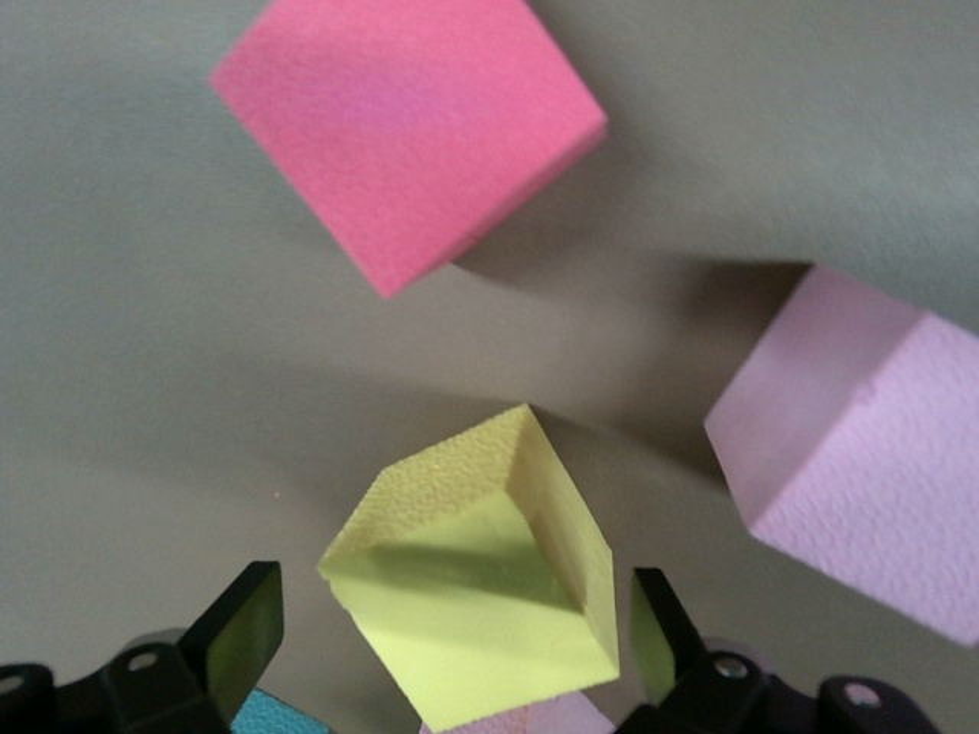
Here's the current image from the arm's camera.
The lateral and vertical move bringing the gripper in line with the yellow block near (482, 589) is 7 mm right and 7 mm up.
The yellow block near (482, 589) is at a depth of 153 mm.
